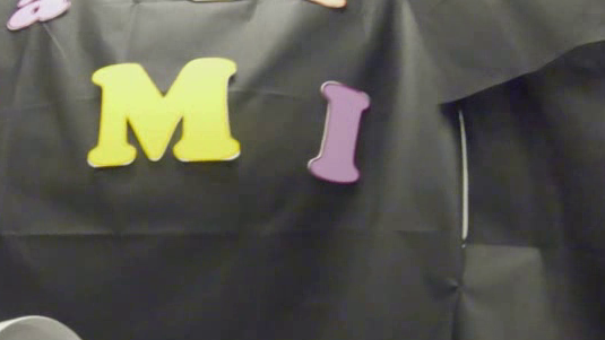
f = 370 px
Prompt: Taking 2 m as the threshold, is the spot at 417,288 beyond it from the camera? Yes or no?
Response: no

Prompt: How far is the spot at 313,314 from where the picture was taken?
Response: 0.971 m

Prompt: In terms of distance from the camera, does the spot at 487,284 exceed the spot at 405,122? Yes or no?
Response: no

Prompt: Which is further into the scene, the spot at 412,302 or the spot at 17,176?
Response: the spot at 412,302

